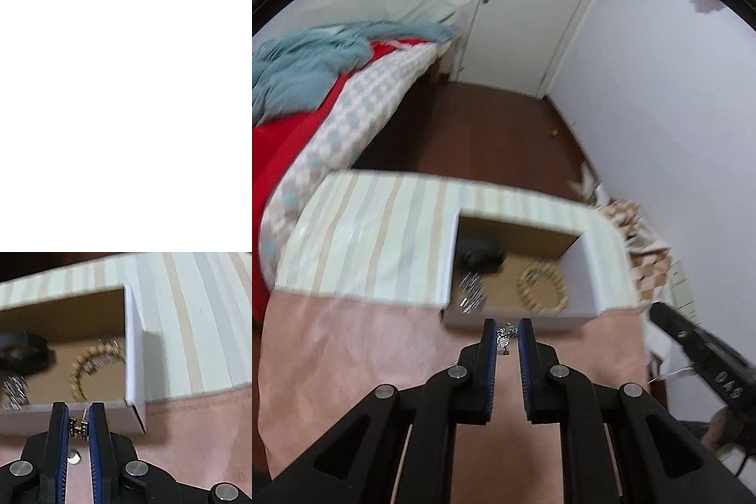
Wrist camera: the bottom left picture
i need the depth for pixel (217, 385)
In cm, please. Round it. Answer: 26cm
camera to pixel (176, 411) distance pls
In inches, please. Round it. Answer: 10in
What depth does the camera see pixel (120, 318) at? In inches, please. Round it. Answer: 11in
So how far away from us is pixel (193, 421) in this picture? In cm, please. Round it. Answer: 25cm
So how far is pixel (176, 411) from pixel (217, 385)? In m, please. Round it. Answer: 0.05m
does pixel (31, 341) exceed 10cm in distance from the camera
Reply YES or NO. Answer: YES
